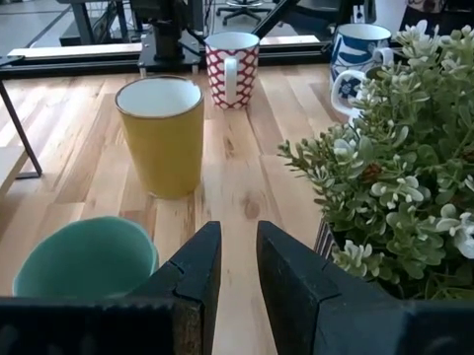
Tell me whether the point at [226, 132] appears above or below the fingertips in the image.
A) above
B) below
A)
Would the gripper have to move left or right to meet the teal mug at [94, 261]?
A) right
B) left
B)
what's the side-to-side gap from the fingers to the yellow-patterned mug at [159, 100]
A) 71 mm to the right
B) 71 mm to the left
B)
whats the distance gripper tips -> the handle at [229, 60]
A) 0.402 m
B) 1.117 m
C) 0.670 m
A)
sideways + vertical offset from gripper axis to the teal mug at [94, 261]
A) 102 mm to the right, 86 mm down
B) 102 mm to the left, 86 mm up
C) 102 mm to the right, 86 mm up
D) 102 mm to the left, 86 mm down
D)
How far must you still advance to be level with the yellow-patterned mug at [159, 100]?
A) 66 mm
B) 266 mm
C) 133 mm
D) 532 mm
B)
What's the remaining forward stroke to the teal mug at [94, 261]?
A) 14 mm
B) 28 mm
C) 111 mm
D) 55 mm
C)
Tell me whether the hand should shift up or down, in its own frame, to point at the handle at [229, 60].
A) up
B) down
A)
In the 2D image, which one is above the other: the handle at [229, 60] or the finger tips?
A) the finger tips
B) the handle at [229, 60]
B)
